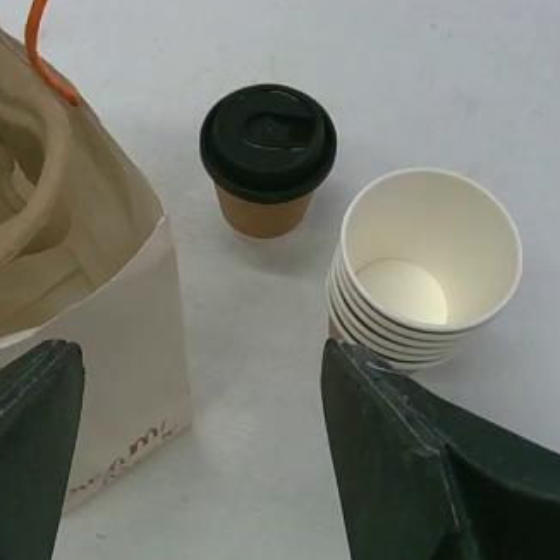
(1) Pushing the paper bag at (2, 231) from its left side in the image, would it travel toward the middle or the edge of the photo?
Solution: the middle
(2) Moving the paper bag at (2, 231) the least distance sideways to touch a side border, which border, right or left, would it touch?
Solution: left
